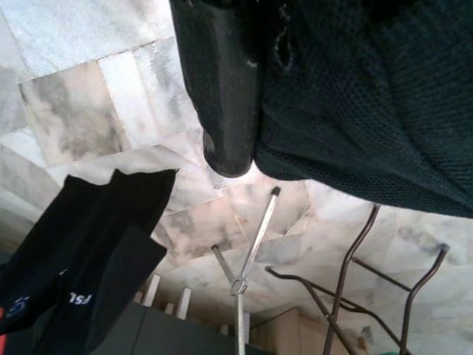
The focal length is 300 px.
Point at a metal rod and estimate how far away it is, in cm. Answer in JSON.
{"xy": [263, 225], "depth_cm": 102.9}
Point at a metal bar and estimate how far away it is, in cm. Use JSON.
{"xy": [444, 248], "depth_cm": 117.5}
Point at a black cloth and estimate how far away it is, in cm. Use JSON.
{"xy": [366, 103], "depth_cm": 6.2}
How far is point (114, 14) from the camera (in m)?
0.728
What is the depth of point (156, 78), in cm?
82.7
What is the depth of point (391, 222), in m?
1.123
